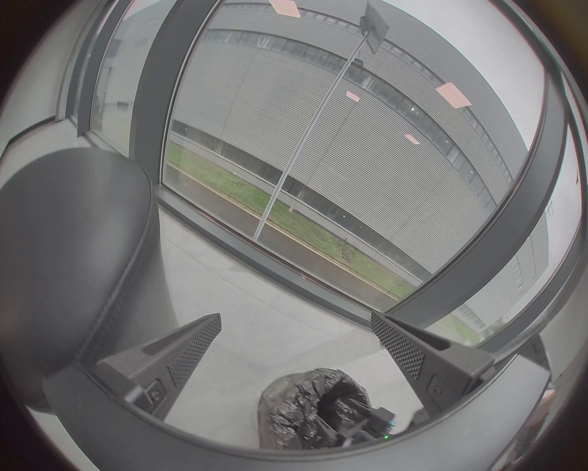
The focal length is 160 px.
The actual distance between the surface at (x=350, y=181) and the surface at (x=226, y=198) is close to 489 mm.
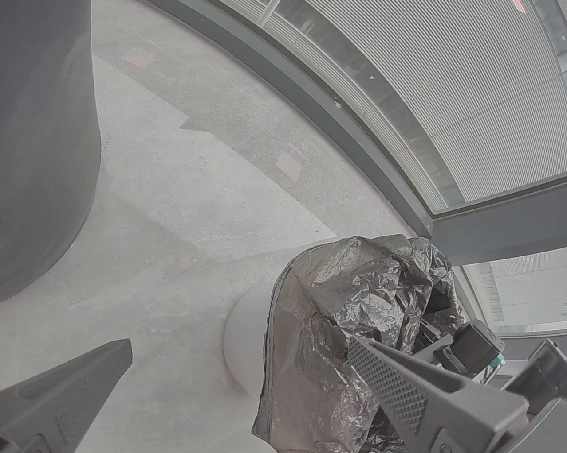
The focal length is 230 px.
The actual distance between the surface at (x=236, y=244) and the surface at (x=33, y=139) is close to 298 mm.
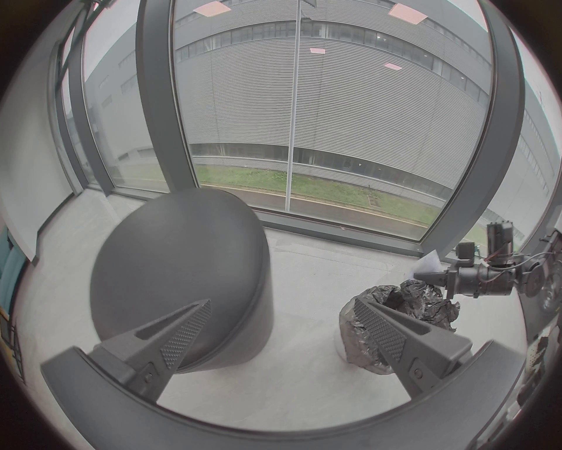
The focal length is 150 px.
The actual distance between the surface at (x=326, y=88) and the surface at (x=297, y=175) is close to 374 mm.
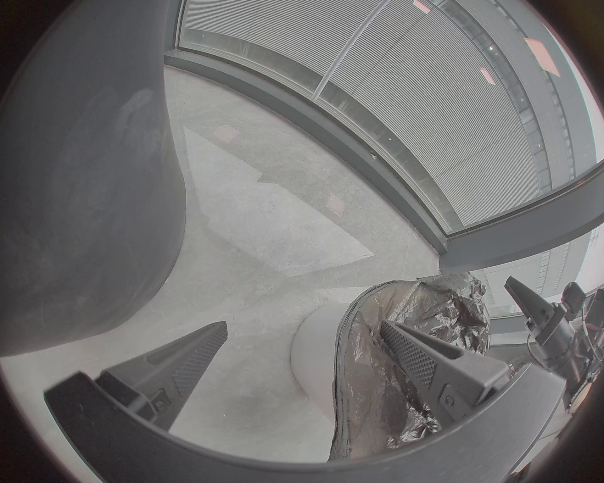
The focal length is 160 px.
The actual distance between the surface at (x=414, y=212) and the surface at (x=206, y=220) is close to 616 mm.
